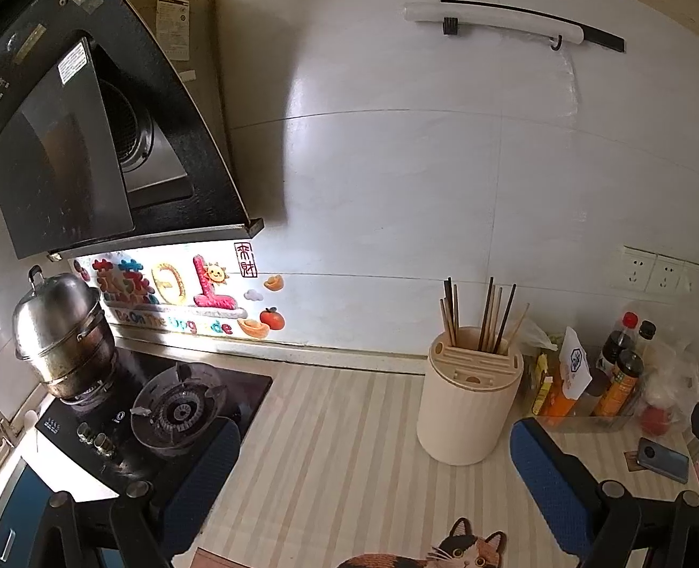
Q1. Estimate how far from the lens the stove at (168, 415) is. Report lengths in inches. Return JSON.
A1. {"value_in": 22.2}

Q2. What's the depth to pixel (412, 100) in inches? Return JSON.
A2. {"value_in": 16.7}

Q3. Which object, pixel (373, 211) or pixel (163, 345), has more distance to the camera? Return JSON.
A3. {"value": "pixel (163, 345)"}

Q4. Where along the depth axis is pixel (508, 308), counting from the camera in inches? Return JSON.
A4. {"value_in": 20.4}

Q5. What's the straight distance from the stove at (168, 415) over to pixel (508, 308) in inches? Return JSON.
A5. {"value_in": 27.3}

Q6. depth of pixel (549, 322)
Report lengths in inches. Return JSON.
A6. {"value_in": 21.7}

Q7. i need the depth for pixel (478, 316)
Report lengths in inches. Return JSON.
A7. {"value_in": 22.8}

